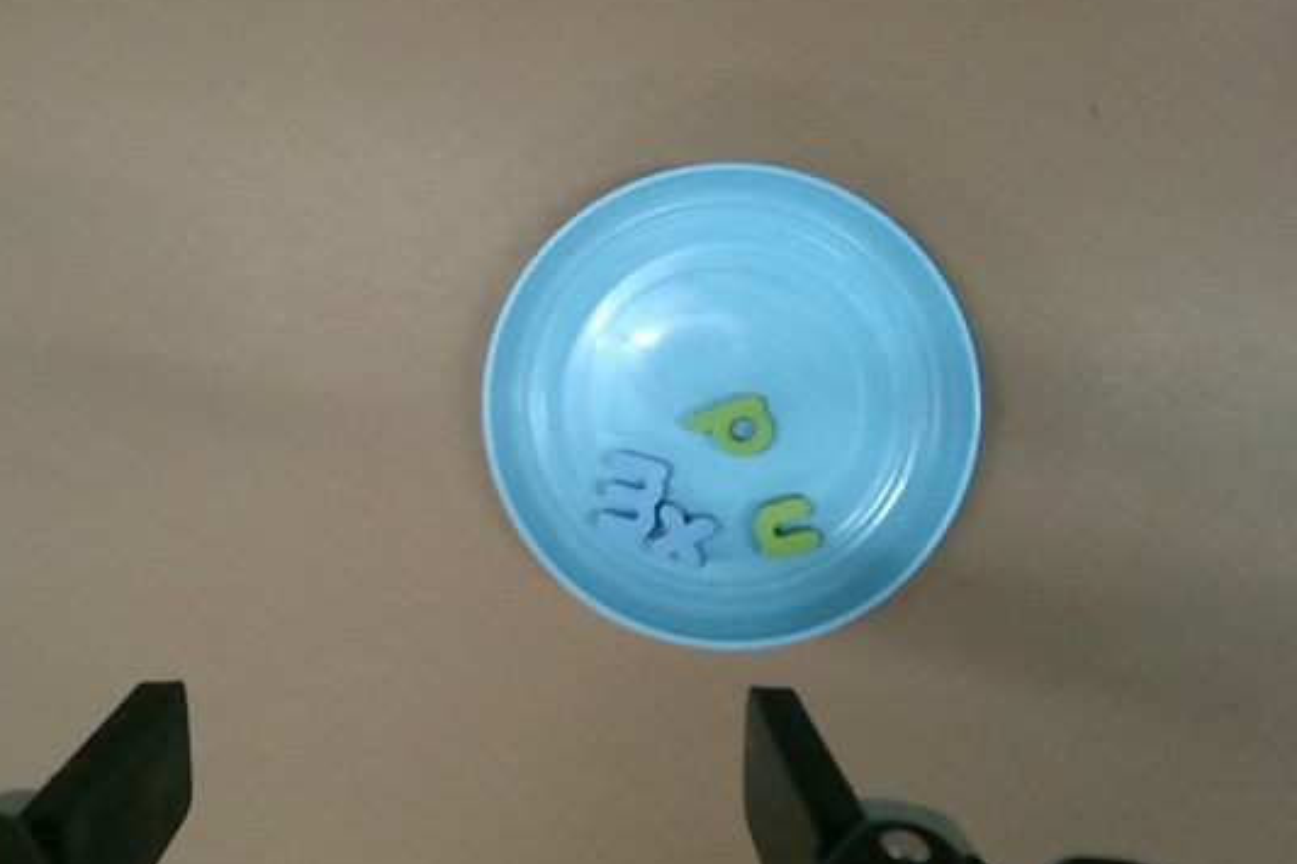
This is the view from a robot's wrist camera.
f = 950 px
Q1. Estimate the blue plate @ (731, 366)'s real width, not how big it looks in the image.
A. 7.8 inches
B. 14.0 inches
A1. A

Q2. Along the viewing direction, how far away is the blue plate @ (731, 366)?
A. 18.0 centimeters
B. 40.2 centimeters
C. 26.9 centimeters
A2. B

